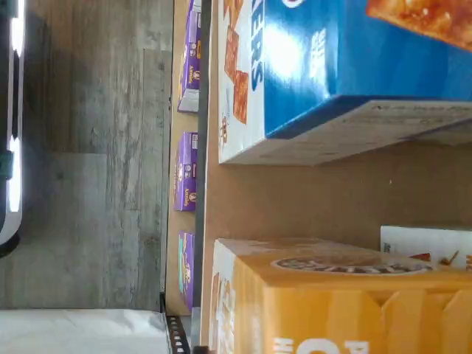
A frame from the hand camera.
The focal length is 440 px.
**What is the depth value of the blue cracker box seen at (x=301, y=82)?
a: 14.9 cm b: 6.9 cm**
a

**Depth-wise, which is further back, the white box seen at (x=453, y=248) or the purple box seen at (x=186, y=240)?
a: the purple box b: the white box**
a

